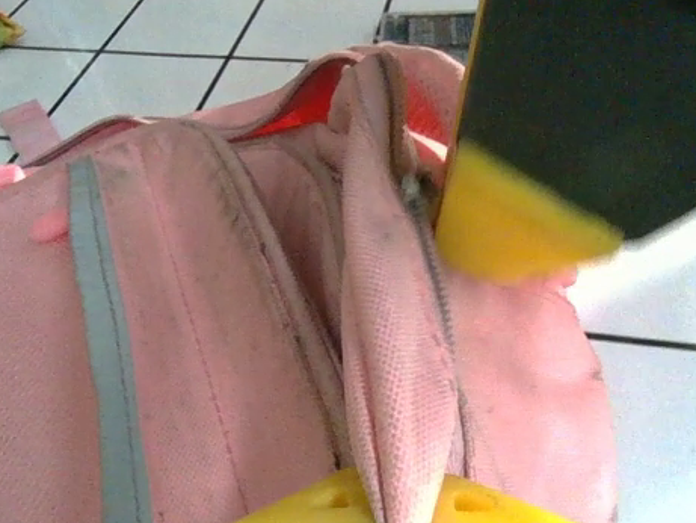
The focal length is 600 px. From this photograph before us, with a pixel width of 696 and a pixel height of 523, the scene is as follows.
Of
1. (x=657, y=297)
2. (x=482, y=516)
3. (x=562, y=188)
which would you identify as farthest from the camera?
(x=657, y=297)

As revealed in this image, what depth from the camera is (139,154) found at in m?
0.20

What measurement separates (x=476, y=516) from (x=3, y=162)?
0.39 metres

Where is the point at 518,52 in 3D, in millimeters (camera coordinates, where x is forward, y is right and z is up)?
(85, 24, 30)

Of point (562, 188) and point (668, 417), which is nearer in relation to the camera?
point (562, 188)

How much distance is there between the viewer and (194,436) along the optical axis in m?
0.14

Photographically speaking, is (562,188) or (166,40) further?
(166,40)

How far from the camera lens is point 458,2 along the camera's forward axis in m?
0.45

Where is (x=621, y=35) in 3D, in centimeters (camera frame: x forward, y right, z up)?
(8.0, 3.7, 3.1)

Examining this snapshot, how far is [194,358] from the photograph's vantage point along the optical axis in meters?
0.16

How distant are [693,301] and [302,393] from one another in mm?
211

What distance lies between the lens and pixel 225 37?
1.470 feet

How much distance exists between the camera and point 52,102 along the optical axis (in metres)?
0.41

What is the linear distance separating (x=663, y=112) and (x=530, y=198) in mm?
23

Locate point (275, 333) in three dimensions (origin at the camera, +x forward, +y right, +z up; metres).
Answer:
(0.149, -0.018, -0.018)

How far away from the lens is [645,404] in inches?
9.25

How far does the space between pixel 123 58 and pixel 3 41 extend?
93 millimetres

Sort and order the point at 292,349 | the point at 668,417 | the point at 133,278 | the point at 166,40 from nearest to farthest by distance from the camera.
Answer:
the point at 292,349
the point at 133,278
the point at 668,417
the point at 166,40

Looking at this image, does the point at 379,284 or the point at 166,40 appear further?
the point at 166,40

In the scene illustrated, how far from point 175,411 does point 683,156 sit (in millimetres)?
124

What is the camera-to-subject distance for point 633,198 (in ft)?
0.30

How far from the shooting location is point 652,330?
0.26 m

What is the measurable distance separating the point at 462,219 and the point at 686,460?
17.5cm
